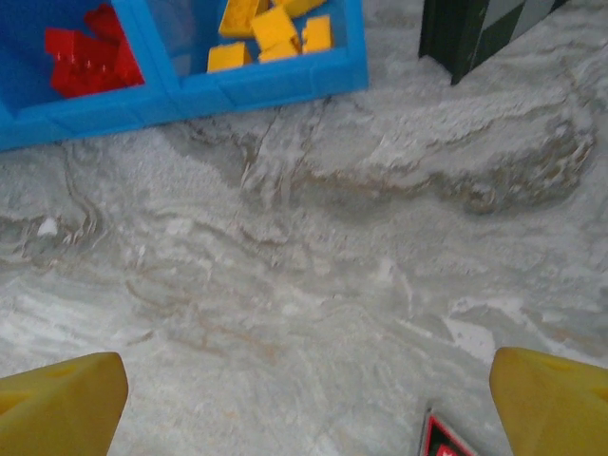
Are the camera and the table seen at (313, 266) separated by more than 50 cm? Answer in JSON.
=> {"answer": false}
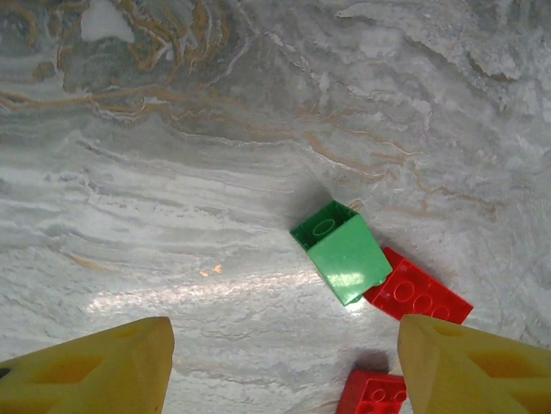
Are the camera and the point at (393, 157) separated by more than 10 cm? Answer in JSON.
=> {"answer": true}
